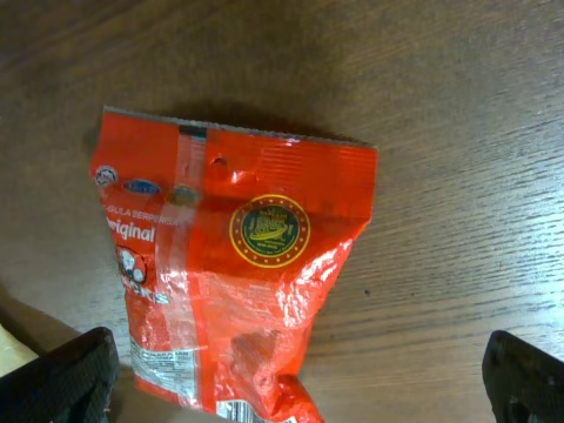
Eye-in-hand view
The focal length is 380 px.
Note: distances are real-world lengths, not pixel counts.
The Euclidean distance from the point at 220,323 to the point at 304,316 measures 0.037 metres.
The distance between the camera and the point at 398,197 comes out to 0.150 metres.
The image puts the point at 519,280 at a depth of 0.156 metres.
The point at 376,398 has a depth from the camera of 0.212 metres.
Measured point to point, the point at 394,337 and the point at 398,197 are 0.078 metres apart.
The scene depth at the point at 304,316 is 0.149 metres.
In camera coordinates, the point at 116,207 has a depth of 0.149 metres.
